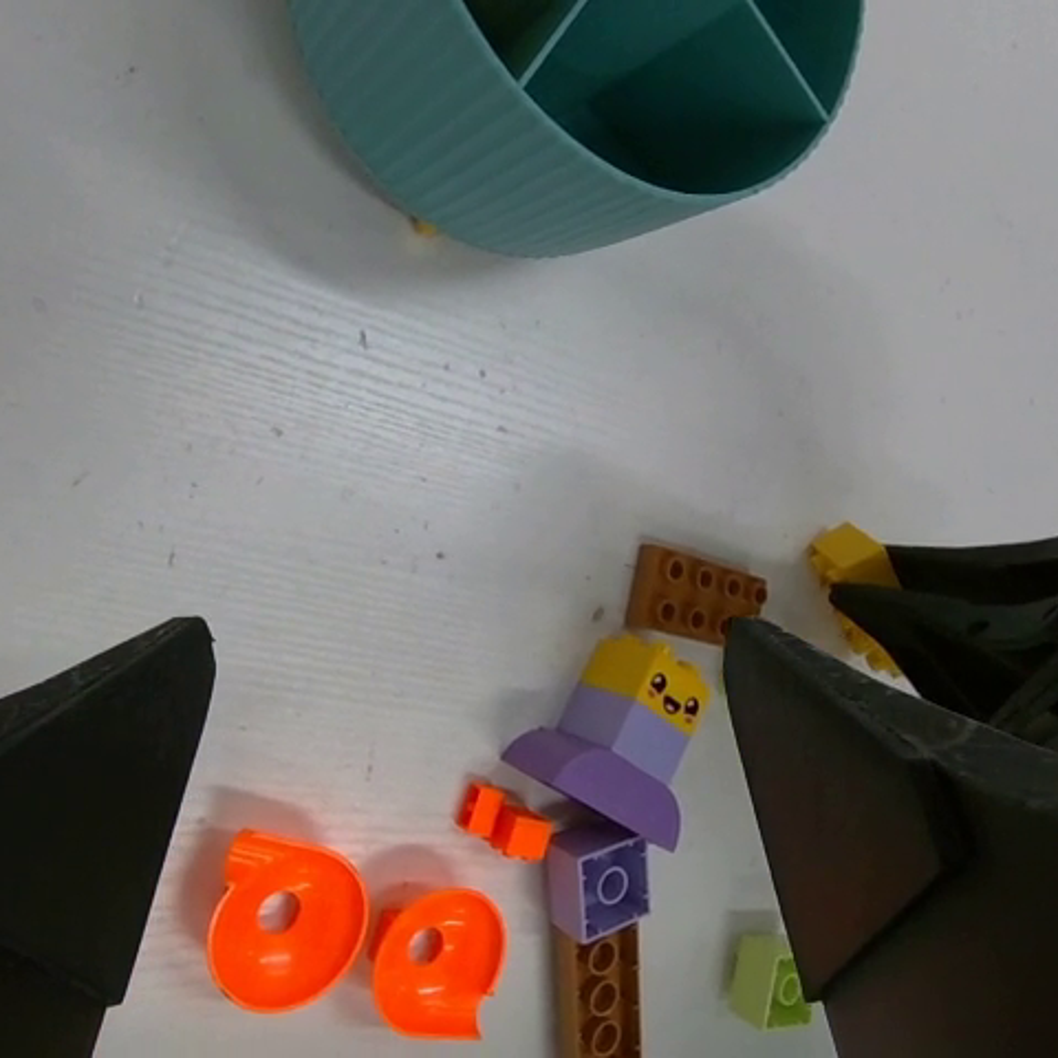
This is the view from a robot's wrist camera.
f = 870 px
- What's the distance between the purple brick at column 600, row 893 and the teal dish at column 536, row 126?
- 247 mm
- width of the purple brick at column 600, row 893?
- 35 mm
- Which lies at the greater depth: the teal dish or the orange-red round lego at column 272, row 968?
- the orange-red round lego
